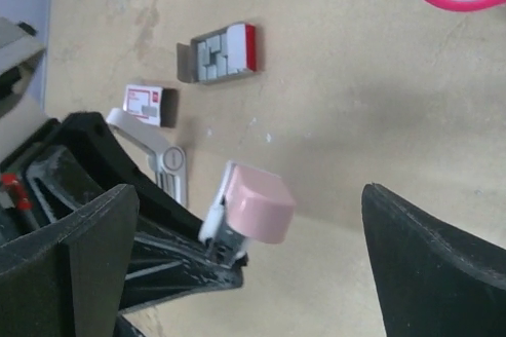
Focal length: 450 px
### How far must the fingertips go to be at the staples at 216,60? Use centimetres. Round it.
24

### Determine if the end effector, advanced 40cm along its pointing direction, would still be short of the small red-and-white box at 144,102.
No.

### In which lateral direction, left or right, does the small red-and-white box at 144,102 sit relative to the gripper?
left

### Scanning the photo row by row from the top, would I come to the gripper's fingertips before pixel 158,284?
Yes.

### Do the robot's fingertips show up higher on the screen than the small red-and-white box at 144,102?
No.

